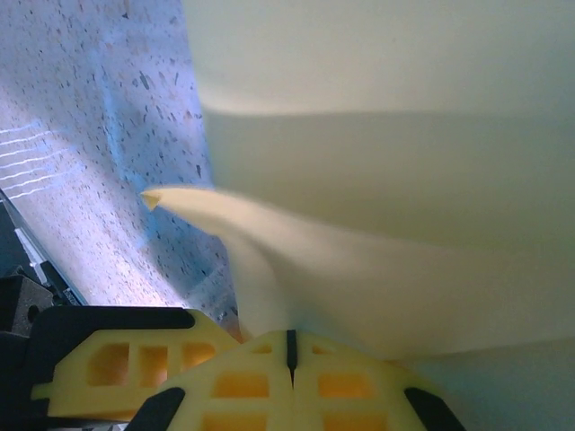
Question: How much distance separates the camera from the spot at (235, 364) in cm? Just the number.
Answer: 7.1

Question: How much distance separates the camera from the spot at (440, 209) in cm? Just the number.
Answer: 5.1

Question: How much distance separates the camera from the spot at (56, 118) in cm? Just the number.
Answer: 17.2

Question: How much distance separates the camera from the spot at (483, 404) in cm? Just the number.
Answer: 6.1

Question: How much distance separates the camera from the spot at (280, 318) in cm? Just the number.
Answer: 9.7

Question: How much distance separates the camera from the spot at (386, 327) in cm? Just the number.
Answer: 7.0

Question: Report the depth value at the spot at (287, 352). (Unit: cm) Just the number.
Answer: 7.6

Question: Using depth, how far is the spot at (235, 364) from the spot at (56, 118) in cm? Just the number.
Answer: 16.5

